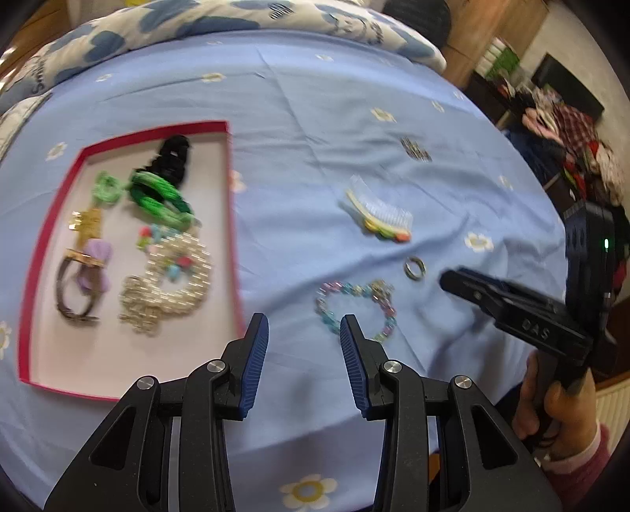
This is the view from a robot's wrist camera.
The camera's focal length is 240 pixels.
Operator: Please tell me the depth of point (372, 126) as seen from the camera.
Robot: Approx. 0.35 m.
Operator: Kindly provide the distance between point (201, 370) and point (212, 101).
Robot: Approx. 0.38 m.
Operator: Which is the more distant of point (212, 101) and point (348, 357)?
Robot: Point (212, 101).
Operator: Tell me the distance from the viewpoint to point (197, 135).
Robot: Approx. 0.25 m.
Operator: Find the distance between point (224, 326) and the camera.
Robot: Approx. 0.17 m.
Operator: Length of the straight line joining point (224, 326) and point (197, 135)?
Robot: Approx. 0.23 m.
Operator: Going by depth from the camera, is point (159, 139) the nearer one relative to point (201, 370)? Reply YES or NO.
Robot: NO.
